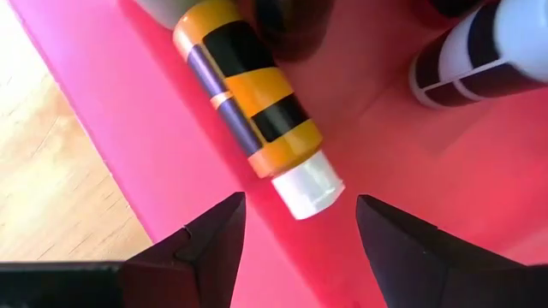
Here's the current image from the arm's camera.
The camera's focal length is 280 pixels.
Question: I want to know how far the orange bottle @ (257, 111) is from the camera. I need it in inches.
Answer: 4.3 inches

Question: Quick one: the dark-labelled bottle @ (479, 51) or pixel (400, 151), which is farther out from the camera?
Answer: Pixel (400, 151)

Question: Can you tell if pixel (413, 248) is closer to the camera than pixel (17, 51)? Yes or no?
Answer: Yes

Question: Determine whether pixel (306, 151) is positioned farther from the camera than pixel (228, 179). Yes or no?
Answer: No

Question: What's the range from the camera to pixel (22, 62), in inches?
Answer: 5.7 inches

